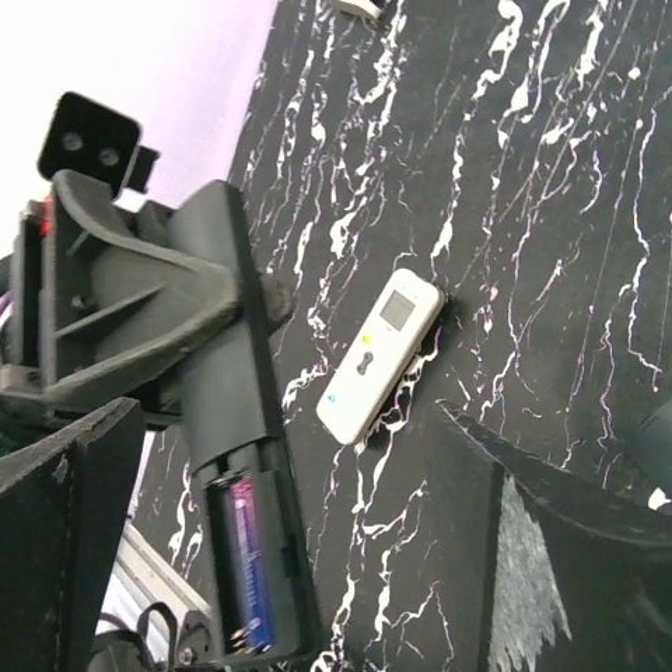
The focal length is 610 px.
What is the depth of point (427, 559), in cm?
38.6
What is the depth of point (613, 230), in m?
0.345
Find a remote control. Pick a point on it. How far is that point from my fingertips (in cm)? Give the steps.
Where the fingertips would meet: pixel (278, 414), depth ~ 14.9 cm
Remote control: pixel (406, 311), depth ~ 42.7 cm
Forward = object depth - fingertip depth = 42.7 - 14.9 = 27.8 cm
Right of the fingertips ~ 7.5 cm
Down from the fingertips ~ -3.9 cm
Distance = sqrt(forward**2 + right**2 + down**2) = sqrt(27.8**2 + 7.5**2 + (-3.9)**2) = 29.1 cm
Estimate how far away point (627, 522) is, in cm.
7.2
